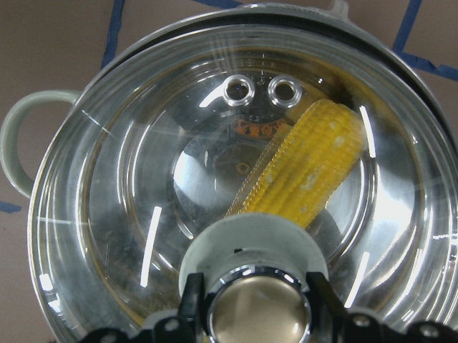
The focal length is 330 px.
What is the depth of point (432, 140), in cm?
18.5
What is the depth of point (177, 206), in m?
0.27
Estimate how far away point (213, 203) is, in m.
0.27
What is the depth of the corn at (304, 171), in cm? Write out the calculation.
True span ≈ 5.5 cm
Edges: (267, 147), (333, 190)
Apparent span = √((333 - 267)² + (190 - 147)²) = 79 px
Depth = focal length × true span / apparent span = 330 × 5.5 / 79 = 23.0 cm
